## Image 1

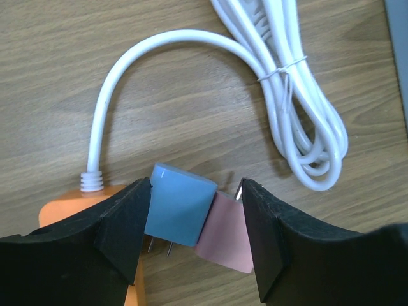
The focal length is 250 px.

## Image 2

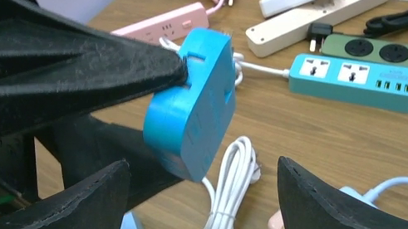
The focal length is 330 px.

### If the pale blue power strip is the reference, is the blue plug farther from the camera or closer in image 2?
closer

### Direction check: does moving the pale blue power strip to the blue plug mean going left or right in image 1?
left

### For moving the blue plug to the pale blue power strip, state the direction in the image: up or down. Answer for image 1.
up

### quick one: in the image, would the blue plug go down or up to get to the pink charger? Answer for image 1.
down

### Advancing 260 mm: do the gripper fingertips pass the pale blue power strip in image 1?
yes

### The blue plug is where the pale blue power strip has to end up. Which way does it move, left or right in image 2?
left

